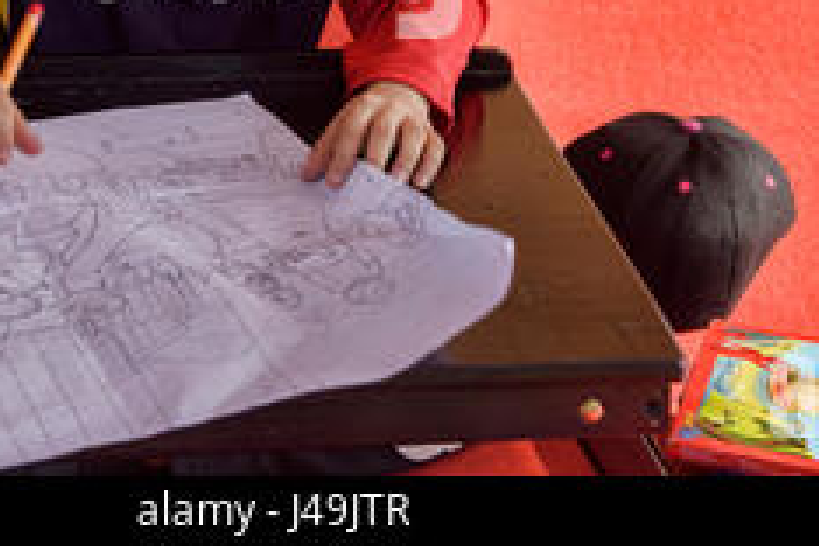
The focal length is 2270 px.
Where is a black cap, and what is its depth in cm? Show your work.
Location: (687, 204)
Opposite edges: (614, 120), (750, 278)
Apparent span = sqrt((750 - 614)^2 + (278 - 120)^2) = 208 px
Real span ≈ 15.4 cm
Distance from the camera = focal length * real span / apparent span = 2270 * 15.4 / 208 = 168.1 cm
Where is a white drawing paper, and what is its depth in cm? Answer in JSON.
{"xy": [96, 285], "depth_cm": 113.8}
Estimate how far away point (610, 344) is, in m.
1.098
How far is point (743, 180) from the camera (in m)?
1.688
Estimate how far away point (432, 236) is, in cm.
117.2
